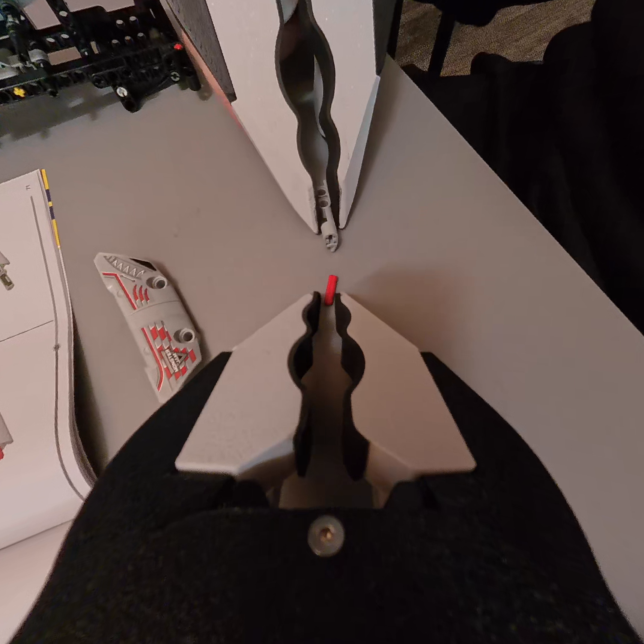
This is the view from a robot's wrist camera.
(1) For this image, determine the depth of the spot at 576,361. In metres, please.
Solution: 0.139 m
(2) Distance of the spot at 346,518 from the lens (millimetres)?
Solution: 52 mm
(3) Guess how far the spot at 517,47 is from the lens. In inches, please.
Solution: 45.4 in
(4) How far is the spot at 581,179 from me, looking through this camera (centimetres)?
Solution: 17.9 cm
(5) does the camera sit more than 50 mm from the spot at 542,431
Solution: yes
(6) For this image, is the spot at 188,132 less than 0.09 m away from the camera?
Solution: no
